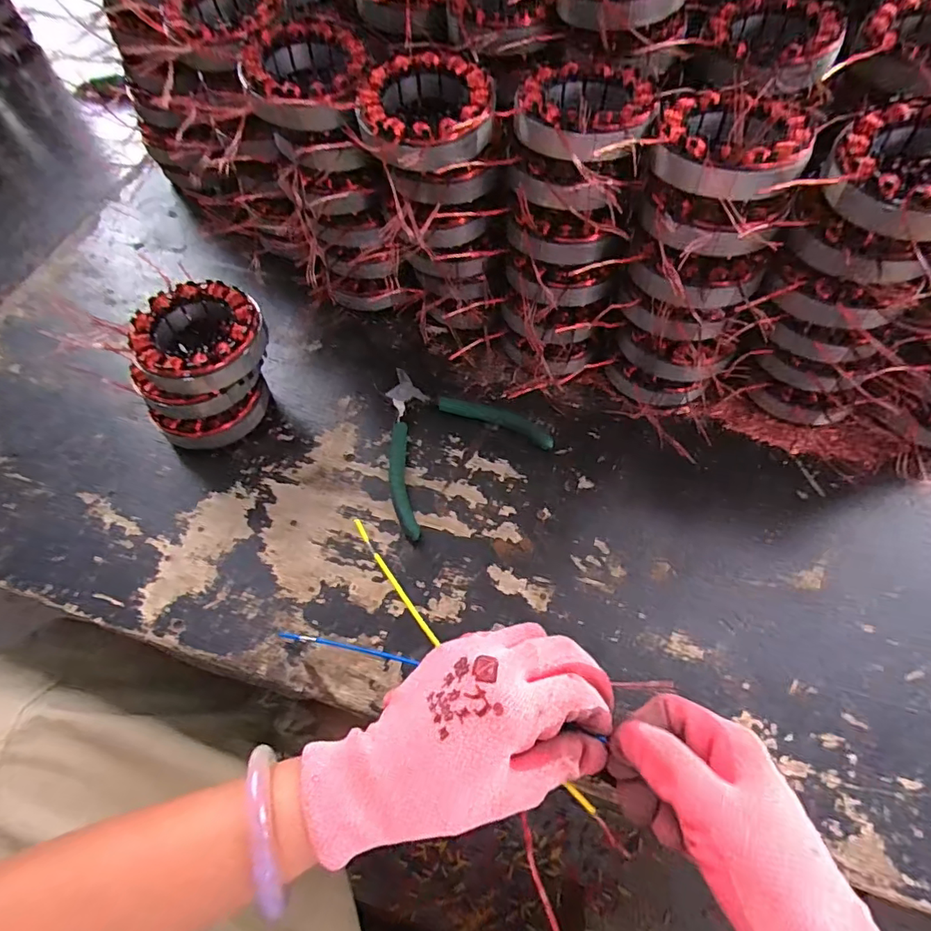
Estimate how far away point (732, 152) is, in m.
0.292
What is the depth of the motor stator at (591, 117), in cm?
32.4
